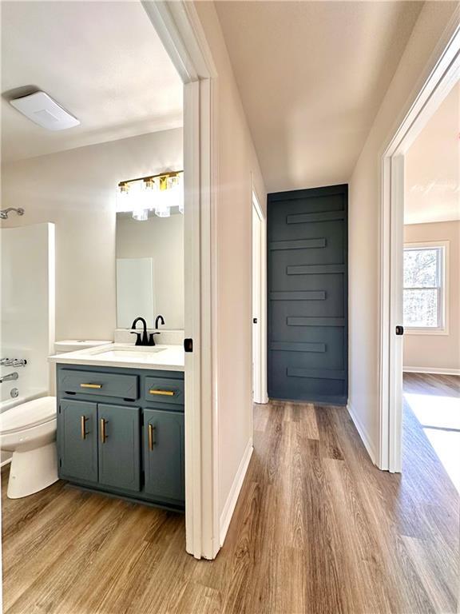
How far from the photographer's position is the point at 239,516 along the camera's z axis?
1.51m

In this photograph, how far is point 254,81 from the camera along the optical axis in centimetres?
164

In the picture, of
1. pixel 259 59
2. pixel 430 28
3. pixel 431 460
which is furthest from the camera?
pixel 431 460

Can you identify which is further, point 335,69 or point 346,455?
point 346,455

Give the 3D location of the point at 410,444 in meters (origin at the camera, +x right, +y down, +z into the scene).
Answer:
(1.39, 1.06, 2.18)

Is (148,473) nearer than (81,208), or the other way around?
(148,473)

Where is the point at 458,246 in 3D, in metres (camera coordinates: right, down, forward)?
(3.34, -0.88, 4.16)

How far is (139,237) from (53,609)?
6.68 ft

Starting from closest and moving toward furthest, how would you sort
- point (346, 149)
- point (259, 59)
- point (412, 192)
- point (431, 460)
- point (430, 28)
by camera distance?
point (430, 28) < point (259, 59) < point (431, 460) < point (346, 149) < point (412, 192)

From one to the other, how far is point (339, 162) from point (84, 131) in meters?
2.14

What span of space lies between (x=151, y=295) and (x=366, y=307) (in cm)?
169

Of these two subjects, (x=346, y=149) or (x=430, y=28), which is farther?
(x=346, y=149)

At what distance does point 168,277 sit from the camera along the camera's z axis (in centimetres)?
215

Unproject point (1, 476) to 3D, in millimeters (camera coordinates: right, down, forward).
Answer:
(-1491, 1101, 1848)

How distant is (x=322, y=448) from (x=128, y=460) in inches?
55.8

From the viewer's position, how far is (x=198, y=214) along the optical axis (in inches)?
48.2

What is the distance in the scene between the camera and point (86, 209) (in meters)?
2.35

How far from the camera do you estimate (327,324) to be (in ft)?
10.1

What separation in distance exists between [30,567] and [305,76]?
278 centimetres

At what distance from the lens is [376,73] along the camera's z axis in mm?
1586

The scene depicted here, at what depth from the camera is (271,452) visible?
213 cm

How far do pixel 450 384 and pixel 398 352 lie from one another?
269cm

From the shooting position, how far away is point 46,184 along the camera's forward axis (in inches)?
97.6
